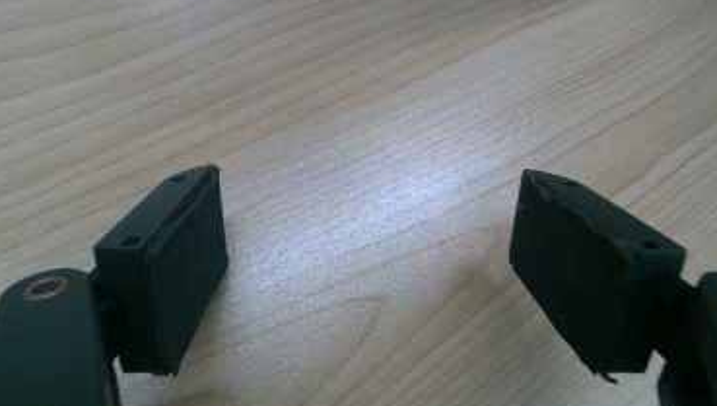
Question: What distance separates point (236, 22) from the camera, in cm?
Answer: approximately 13.8 centimetres

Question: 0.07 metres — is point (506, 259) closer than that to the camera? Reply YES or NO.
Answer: NO

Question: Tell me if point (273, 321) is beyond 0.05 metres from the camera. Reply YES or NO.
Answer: YES

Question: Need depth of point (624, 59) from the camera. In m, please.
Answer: approximately 0.161 metres

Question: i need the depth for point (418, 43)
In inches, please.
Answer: approximately 5.8 inches

